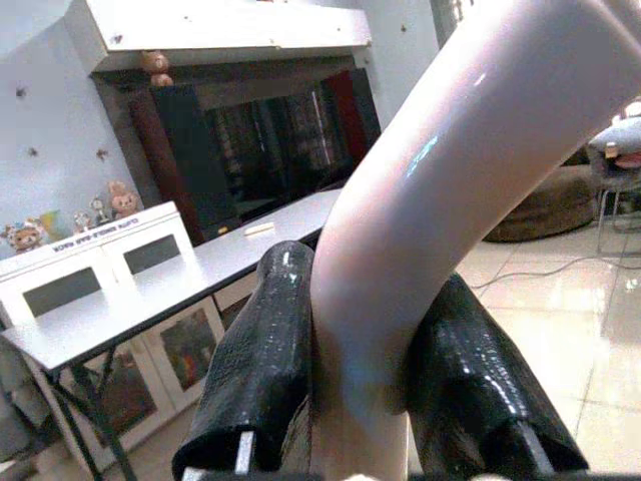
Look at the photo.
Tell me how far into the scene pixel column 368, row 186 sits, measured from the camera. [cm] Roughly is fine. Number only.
6
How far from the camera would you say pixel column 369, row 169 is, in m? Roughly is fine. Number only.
0.06
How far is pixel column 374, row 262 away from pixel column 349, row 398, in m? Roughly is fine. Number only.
0.03
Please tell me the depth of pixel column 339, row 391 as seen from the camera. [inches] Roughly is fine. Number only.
3
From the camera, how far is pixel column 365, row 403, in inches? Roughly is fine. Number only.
3
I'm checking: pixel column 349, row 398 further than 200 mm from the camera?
nope
